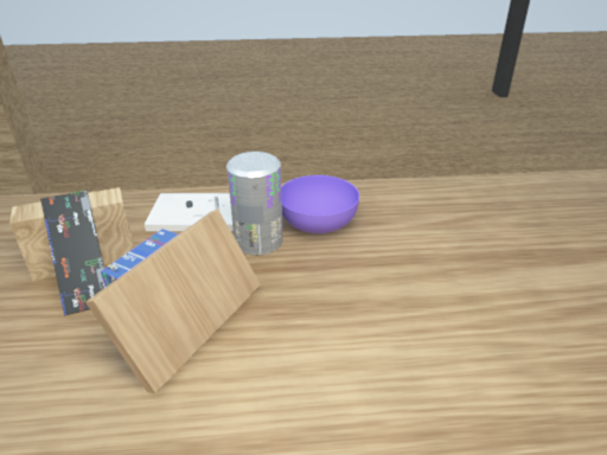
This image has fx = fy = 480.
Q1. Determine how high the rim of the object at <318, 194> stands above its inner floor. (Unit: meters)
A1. 0.05

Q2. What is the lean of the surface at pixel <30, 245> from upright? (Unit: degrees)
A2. 0

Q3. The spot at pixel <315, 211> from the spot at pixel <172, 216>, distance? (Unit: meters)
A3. 0.21

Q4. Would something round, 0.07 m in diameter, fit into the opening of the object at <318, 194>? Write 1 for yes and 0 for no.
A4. 1

